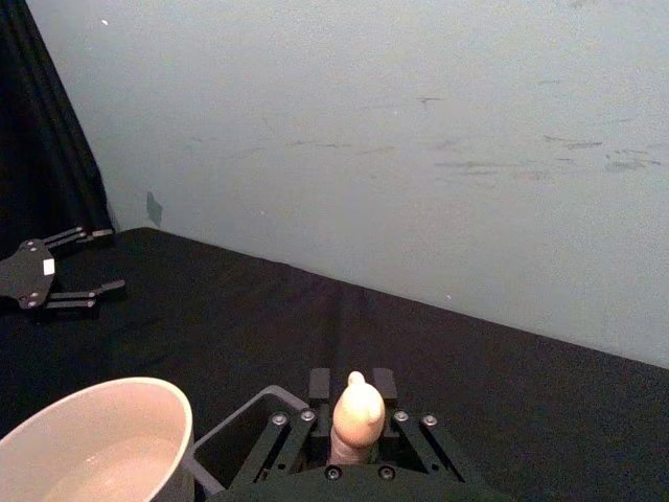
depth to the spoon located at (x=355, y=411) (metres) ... 0.128
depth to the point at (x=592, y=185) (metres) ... 0.318
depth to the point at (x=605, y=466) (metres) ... 0.264
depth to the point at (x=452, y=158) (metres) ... 0.383
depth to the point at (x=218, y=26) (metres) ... 0.502
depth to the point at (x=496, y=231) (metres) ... 0.384
